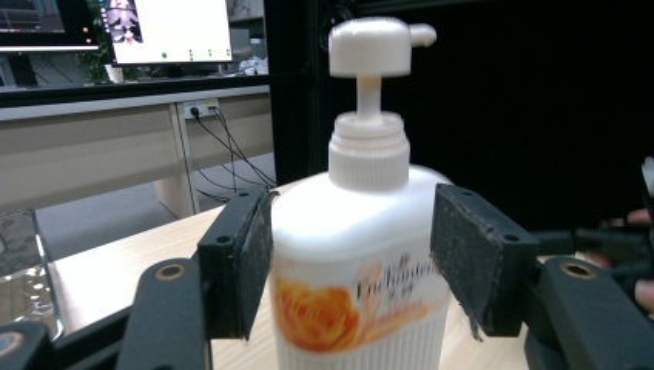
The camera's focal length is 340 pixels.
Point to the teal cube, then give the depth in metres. teal cube not found
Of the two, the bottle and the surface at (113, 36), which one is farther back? the surface at (113, 36)
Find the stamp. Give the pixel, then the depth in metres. stamp not found
